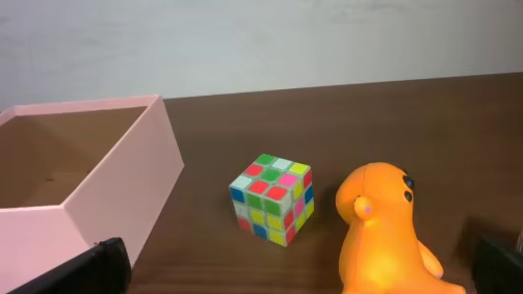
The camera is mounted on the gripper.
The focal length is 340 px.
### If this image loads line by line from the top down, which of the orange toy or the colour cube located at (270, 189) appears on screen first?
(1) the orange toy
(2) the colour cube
(2) the colour cube

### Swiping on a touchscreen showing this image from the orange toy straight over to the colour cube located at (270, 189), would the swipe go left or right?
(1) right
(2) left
(2) left

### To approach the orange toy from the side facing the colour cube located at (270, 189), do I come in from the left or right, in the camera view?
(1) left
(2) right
(1) left

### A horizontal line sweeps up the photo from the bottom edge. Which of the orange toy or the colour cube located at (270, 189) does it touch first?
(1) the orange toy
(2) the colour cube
(1) the orange toy

